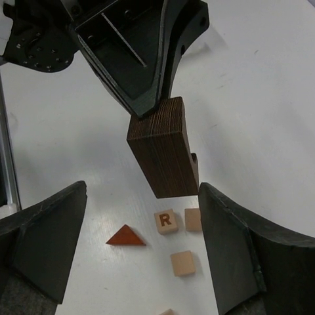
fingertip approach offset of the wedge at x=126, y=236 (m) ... 0.08
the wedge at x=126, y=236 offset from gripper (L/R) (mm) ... left 33
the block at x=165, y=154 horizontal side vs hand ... right
